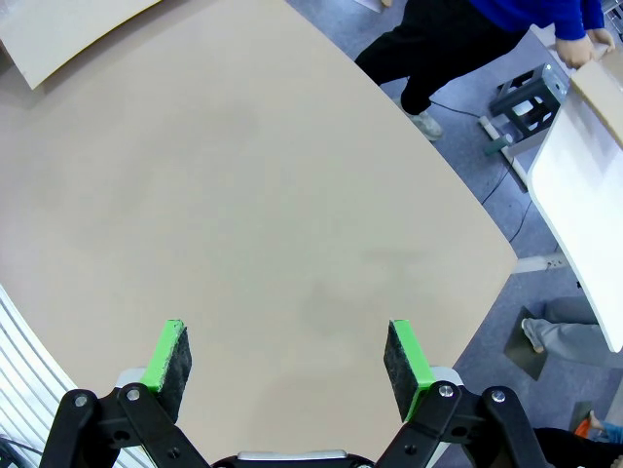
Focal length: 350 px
Q: Along the viewing direction, how far away is the spot at pixel [166, 184]? Tell me briefly.
A: The spot at pixel [166, 184] sits about 399 mm away.
Q: The spot at pixel [142, 146] and the spot at pixel [408, 208]: how much farther off is the second one? Tell me briefly.
A: 102 mm, approximately.
Q: How far is it from the spot at pixel [351, 424] over to the spot at pixel [340, 410]? Tell me briefly.
A: My estimate is 28 mm.
Q: From the spot at pixel [166, 184], how far is the spot at pixel [308, 335]? Tell me briefly.
A: My estimate is 254 mm.
Q: Estimate how far from the lens the spot at pixel [202, 33] is. Tell me briefly.
A: The camera is 438 mm from the spot at pixel [202, 33].
Q: Checking: how far is the spot at pixel [308, 335] from my camera right now? Tell me briefly.
A: Looks like 425 mm.
